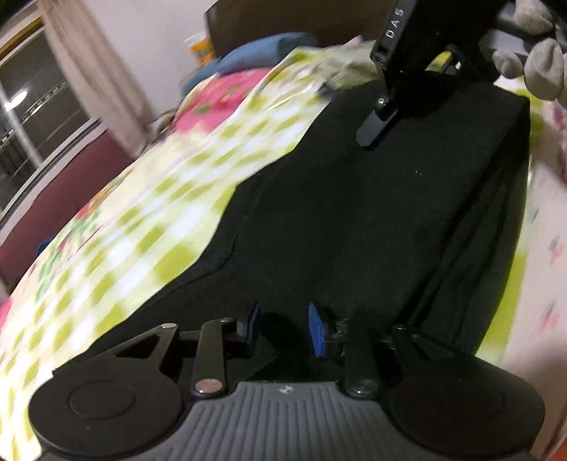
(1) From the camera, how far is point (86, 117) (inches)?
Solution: 59.1 inches
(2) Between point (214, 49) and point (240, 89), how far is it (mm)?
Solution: 747 millimetres
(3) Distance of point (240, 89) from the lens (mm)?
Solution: 708 millimetres
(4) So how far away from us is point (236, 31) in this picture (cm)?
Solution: 92.2 centimetres
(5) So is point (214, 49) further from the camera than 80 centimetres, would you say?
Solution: Yes
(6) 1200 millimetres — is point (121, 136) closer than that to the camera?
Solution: No
